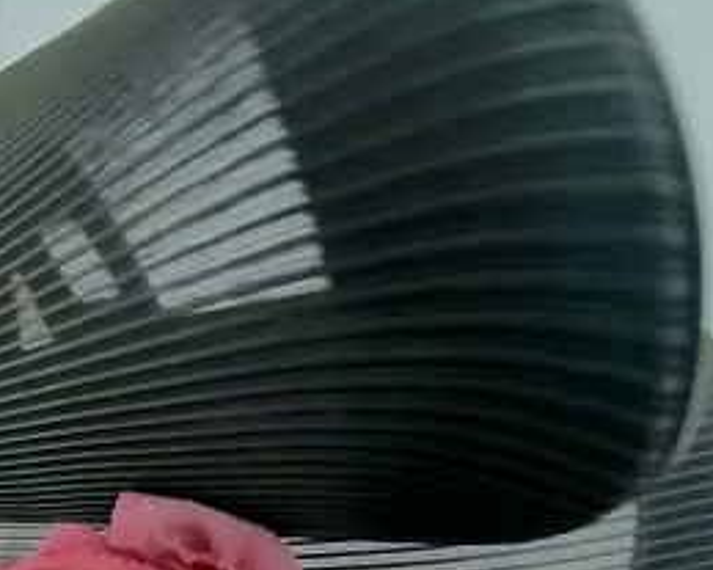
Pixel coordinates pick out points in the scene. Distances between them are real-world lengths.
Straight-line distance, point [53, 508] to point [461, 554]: 0.128 metres.
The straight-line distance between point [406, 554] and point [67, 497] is 0.104 metres.
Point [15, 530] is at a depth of 0.101 metres.
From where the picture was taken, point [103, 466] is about 0.091 metres away.
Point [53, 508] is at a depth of 0.094 metres.
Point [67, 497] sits 0.092 metres from the camera.
